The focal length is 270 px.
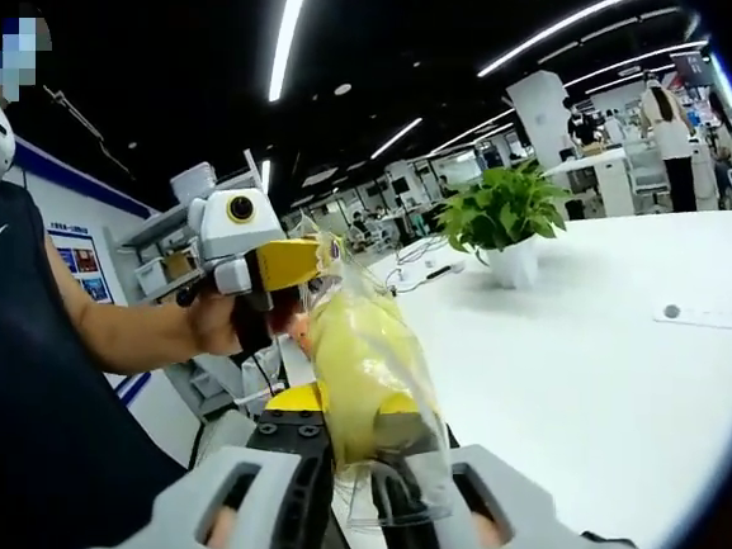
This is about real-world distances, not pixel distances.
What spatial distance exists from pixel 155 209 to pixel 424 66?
428.1cm

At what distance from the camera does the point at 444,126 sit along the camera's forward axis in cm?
516.0

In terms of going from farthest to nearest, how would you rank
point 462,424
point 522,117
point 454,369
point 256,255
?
point 522,117, point 454,369, point 462,424, point 256,255

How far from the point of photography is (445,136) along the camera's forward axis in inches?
208.15

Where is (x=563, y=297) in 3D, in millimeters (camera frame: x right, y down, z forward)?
(454, 56, 489)

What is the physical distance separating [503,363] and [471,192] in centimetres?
41.3

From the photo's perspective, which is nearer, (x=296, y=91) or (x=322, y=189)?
(x=296, y=91)

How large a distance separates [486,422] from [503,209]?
1.401ft

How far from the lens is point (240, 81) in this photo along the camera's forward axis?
1.886m

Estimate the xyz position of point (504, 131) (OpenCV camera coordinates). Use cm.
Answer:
(309.8, -311.9, 470.7)

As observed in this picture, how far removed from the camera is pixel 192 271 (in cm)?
178.6

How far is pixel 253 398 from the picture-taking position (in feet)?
3.090

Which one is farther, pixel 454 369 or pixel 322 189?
pixel 322 189

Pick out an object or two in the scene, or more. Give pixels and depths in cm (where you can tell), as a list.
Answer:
- clear plastic bag (392, 386)
- small round disc (671, 311)
- potted plant (504, 218): 50.8 cm
- yellow silicone block (354, 370)
- white desk (593, 360)

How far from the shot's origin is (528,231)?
0.566 metres

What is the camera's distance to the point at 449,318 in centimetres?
67.9

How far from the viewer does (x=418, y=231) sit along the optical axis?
5.311 meters

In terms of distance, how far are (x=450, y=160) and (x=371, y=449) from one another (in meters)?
6.130
